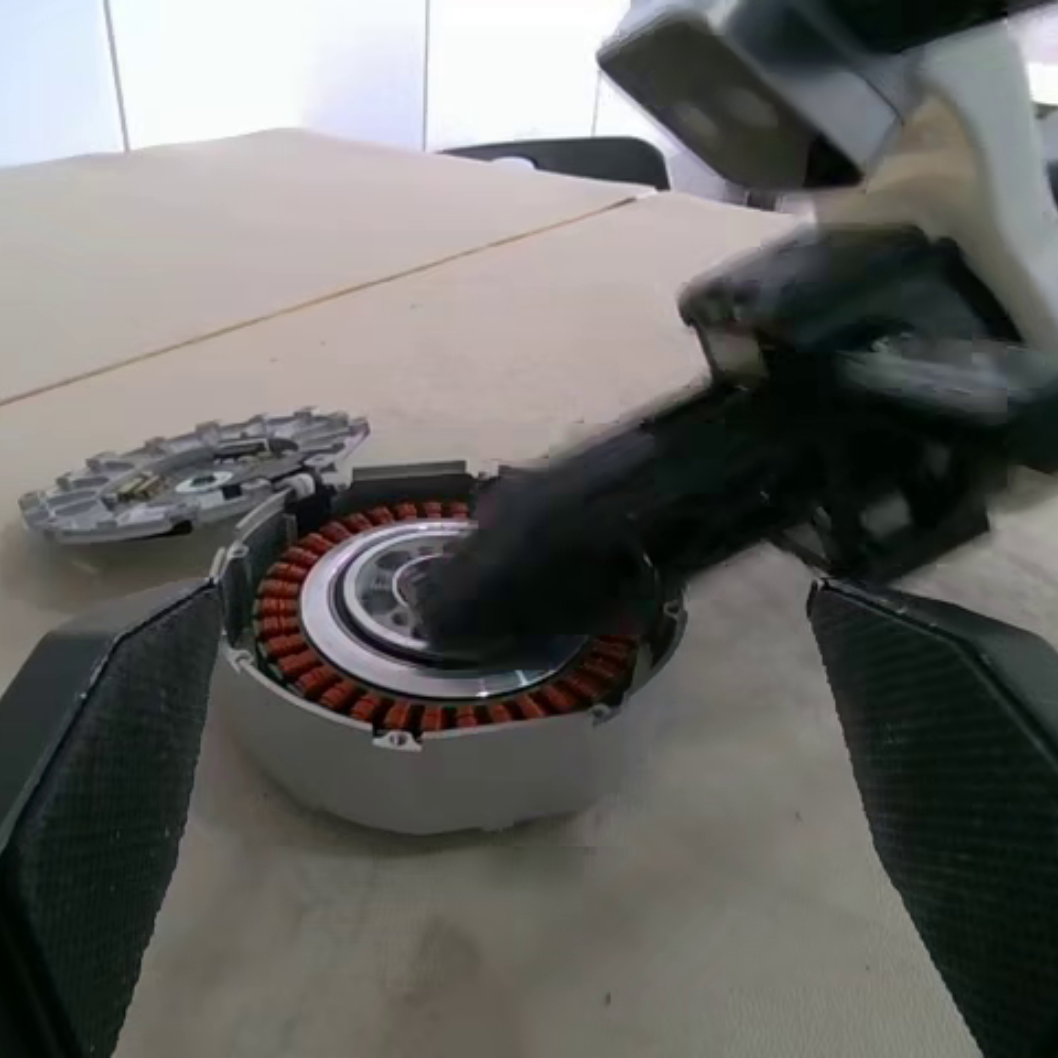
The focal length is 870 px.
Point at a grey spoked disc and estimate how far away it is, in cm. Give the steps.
Pixel: (206, 474)
Edges: (30, 526), (366, 427)
Apparent span = √((366 − 30)² + (526 − 427)²) = 350 px
Actual span ≈ 8.1 cm
Depth = focal length × actual span ÷ apparent span = 870 × 8.1 ÷ 350 = 20.1 cm
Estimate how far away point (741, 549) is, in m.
0.138
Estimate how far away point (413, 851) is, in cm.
13.4
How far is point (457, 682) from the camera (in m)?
0.133
